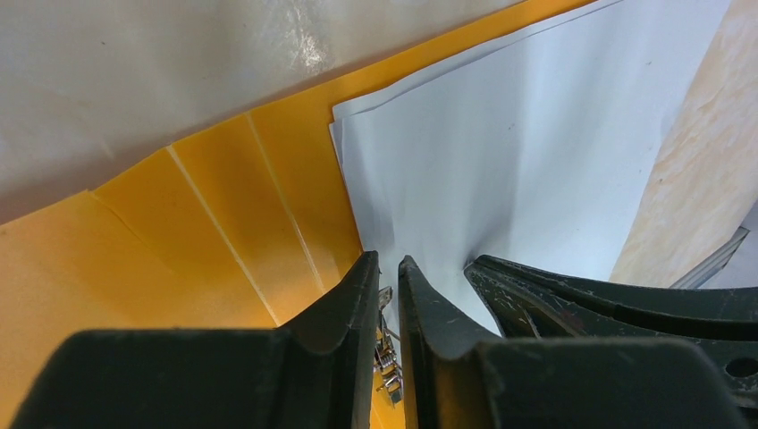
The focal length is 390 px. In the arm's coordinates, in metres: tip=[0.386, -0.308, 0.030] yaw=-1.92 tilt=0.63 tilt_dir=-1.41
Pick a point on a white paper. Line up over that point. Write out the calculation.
White paper: at (498, 155)
Going straight down, the gripper lands at: (372, 250)
Error right in the picture ≈ 0.065 m
Error up in the picture ≈ 0.027 m
Picture right, in the arm's axes = (cos(yaw), sin(yaw)) = (cos(-1.92), sin(-1.92)) = (-0.342, -0.940)
Picture up, in the arm's axes = (-sin(yaw), cos(yaw)) = (0.940, -0.342)
Move = error right × picture right + error up × picture up = 0.065 × (-0.342, -0.940) + 0.027 × (0.940, -0.342) = (0.003, -0.070) m
New position = tip + move = (0.386, -0.308) + (0.003, -0.070) = (0.389, -0.378) m
Distance to move = √(0.003² + (-0.070)²) = 0.070 m
Lined up already (within 0.02 m)? 0.070 ≥ 0.02, so no
